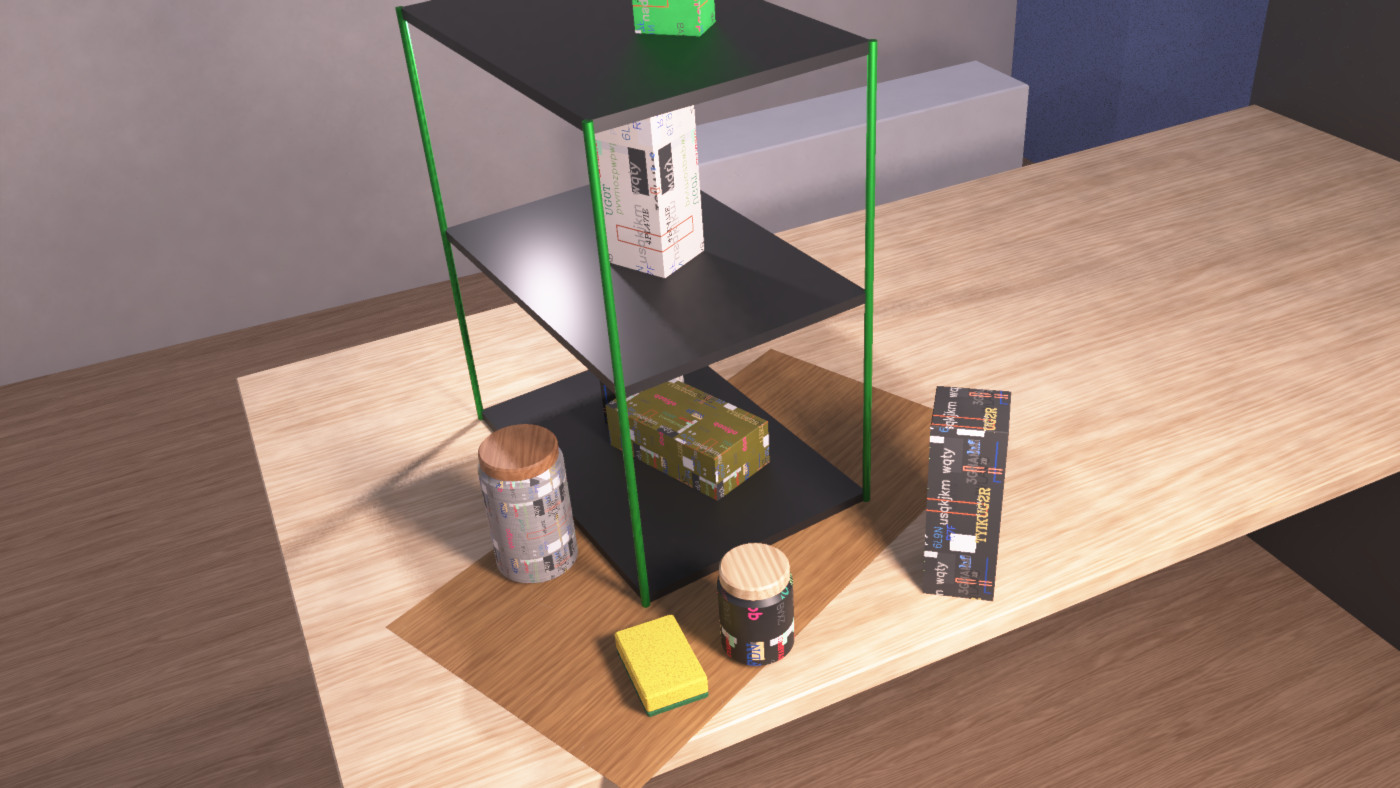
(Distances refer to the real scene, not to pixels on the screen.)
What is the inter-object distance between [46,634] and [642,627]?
1855 millimetres

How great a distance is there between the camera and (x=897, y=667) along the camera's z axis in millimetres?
1138

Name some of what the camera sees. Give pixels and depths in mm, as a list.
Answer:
- box (965, 491): 1114 mm

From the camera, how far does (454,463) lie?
1424mm

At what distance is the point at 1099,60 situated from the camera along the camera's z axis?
11.908ft

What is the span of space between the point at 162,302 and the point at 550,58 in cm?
265.4

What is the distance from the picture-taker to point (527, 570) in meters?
1.226

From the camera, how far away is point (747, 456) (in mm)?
1329

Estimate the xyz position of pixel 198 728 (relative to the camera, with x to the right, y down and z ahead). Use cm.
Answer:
(-91.6, 61.1, 224.1)

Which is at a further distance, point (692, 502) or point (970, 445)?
point (692, 502)

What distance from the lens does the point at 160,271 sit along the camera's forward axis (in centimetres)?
330.6

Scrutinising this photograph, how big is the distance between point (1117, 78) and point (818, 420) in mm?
2573

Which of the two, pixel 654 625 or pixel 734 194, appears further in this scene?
pixel 734 194

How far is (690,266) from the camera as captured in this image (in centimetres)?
124.5

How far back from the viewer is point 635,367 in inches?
43.01

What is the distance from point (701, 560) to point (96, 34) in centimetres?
248.6

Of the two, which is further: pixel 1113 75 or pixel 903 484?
pixel 1113 75

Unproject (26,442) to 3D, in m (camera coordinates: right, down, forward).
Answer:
(-1.681, 0.121, 3.062)
